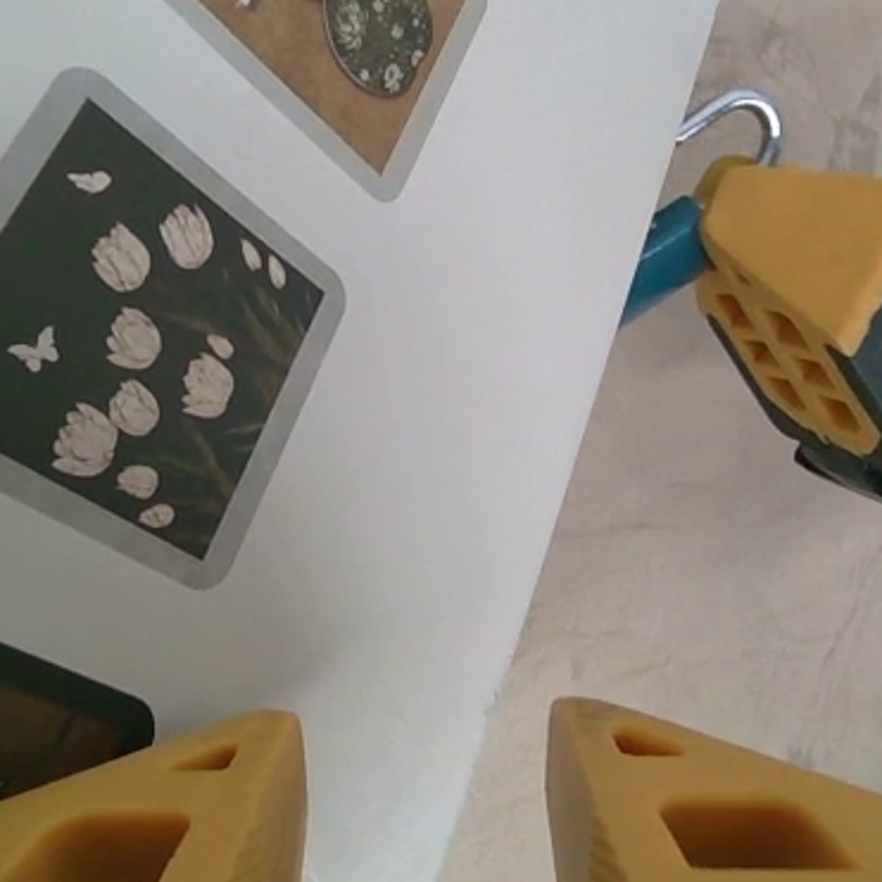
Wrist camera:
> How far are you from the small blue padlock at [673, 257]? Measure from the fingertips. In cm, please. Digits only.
12.5
